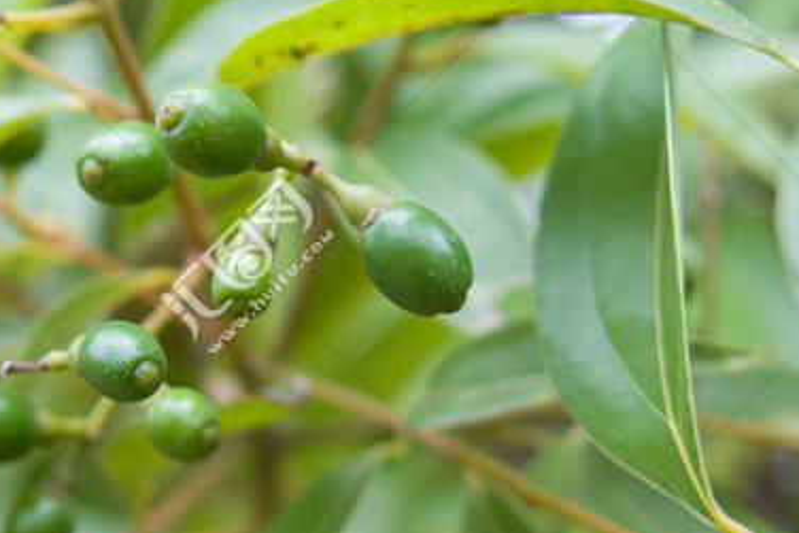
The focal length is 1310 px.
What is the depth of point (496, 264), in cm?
18.8
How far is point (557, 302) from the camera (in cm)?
15.1
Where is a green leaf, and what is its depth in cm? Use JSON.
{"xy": [489, 5], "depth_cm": 13.7}
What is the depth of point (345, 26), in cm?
14.3
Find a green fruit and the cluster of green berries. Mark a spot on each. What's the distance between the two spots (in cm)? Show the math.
Green fruit: at (417, 260), depth ≈ 12.4 cm
Cluster of green berries: at (385, 228), depth ≈ 12.6 cm
Gap across the image ≈ 0.4 cm
Depth gap = 12.6 − 12.4 = 0.2 cm
Total distance = √(gap across the image² + depth gap²) = √(0.4² + 0.2²) = 0.4 cm
